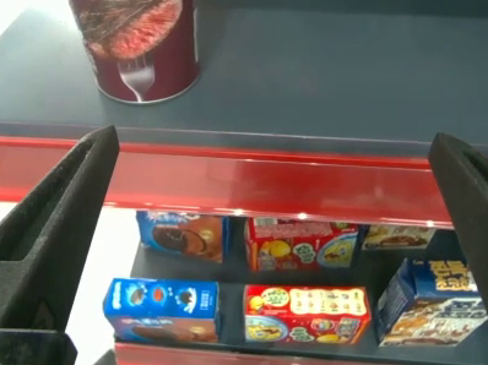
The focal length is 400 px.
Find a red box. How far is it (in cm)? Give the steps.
Position in the image: (294, 314)
Edge pixels: (245, 313), (370, 315)
Size in pixels = √((370 - 245)² + (315 - 313)²) = 125 px
Real size ≈ 13.1 cm
Depth = focal length · real size / size in pixels = 400 · 13.1 / 125 = 41.9 cm
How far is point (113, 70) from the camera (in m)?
0.209
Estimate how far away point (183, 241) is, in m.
0.519
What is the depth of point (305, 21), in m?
0.281
